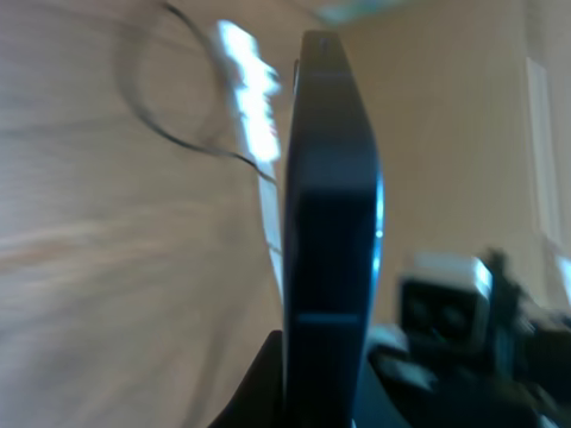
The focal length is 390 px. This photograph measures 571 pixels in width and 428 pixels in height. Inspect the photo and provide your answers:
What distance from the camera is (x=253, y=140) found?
2.019ft

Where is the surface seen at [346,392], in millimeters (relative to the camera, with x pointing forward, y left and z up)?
(61, -10, -29)

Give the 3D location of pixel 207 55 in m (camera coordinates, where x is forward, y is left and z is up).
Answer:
(0.575, 0.115, 0.235)

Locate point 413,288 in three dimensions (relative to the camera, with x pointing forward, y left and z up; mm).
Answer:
(202, -68, -39)

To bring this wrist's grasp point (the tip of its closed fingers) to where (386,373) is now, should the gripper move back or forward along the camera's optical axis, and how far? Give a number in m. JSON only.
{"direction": "forward", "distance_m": 0.127}

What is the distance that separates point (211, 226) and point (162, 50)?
239 millimetres

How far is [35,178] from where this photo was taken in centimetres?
35.7

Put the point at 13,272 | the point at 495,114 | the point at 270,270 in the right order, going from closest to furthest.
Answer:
the point at 13,272 < the point at 270,270 < the point at 495,114

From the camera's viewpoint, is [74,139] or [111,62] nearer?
[74,139]

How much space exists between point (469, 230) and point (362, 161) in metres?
0.948

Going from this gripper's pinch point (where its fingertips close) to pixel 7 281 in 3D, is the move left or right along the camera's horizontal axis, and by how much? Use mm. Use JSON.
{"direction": "left", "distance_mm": 236}

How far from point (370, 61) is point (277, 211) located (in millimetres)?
502

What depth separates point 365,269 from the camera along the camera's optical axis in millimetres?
52

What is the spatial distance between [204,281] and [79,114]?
0.821 ft

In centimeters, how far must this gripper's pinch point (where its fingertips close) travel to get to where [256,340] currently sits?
54.2

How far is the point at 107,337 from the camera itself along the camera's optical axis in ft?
1.320

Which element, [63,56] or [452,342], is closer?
[452,342]

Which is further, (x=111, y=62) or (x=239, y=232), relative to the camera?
(x=239, y=232)

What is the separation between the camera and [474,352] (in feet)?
0.671

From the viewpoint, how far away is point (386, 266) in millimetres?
1016

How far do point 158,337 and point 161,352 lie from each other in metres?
0.019

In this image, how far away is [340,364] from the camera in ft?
0.194

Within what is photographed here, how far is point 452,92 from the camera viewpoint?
0.864m

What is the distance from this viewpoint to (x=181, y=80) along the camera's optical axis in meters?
0.525

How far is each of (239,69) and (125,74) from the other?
0.188 m

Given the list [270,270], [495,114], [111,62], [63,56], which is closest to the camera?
[63,56]

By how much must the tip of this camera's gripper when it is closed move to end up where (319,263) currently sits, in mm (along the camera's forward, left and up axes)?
(-43, -2, 27)
